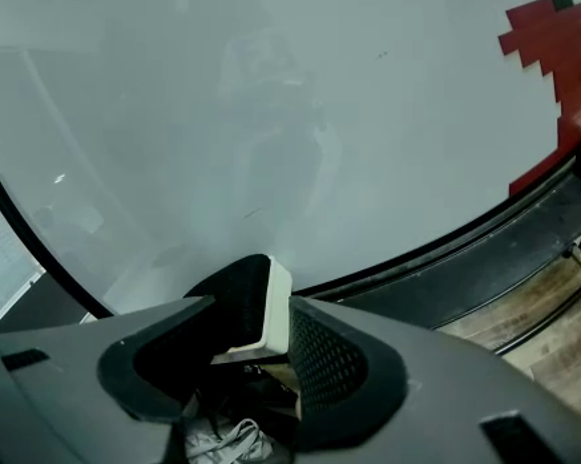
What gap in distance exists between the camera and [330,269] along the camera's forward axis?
0.123 metres

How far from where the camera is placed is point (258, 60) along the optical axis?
0.194ft

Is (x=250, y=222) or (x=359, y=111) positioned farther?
(x=250, y=222)

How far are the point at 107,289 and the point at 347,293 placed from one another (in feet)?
0.820

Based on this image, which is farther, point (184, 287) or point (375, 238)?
point (184, 287)

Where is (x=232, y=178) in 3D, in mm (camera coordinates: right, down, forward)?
(-27, -25, 90)

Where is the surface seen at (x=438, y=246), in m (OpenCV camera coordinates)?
(0.086, 0.010, 0.109)

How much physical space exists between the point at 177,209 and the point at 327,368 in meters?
0.107

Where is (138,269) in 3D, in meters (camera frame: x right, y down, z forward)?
(-0.125, 0.035, 0.141)

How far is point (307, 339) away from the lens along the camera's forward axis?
88 mm

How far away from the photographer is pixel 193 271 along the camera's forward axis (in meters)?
0.134

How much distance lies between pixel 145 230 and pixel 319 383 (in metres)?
0.131

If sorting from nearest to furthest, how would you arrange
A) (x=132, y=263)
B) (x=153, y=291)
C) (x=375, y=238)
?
(x=375, y=238)
(x=132, y=263)
(x=153, y=291)

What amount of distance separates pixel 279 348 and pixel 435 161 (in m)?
0.115

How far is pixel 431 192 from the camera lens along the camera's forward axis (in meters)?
0.090

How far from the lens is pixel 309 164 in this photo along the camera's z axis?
0.085m

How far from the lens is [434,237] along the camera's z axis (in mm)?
107

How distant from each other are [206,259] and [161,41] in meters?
0.123

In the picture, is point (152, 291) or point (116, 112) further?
point (152, 291)

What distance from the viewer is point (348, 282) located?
0.130 m

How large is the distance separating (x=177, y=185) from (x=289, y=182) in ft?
0.192

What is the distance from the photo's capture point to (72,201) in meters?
0.101

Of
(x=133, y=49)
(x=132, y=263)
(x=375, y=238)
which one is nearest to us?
(x=133, y=49)
